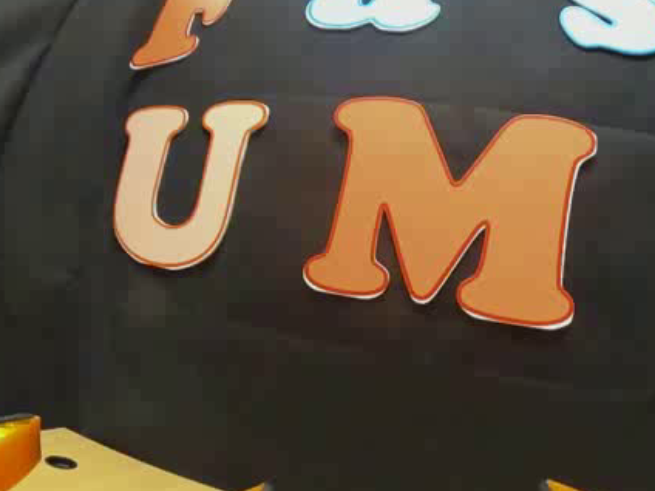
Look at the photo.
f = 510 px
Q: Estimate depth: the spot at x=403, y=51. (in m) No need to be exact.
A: 0.66 meters
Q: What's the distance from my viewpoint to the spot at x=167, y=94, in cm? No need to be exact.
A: 81 centimeters
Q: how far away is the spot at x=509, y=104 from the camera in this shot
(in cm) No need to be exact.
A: 59 centimeters
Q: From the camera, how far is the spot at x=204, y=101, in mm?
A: 771 millimeters
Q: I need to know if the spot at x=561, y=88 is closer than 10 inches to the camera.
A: no
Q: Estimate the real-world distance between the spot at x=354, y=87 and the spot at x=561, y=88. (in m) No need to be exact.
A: 0.29 meters
